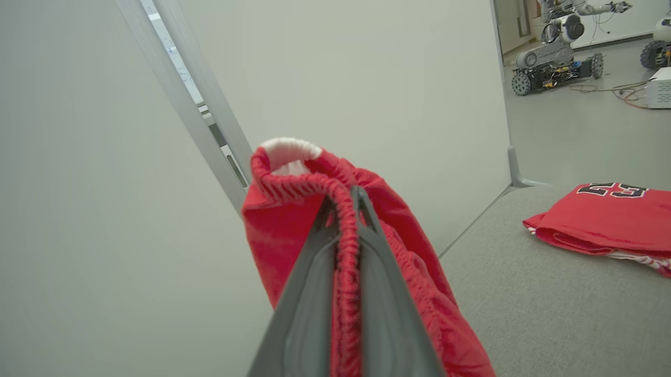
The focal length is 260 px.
the point at (516, 108) distance from lens	2109 millimetres
lens-to-point at (346, 48) distance	599 millimetres
nearest to cam (the point at (588, 42)|the point at (184, 134))	the point at (184, 134)
direct distance the point at (346, 48)–the point at (163, 112)	412 millimetres
farther from viewpoint the point at (389, 58) vs the point at (593, 270)	the point at (389, 58)
the point at (163, 112) depth value	433 millimetres
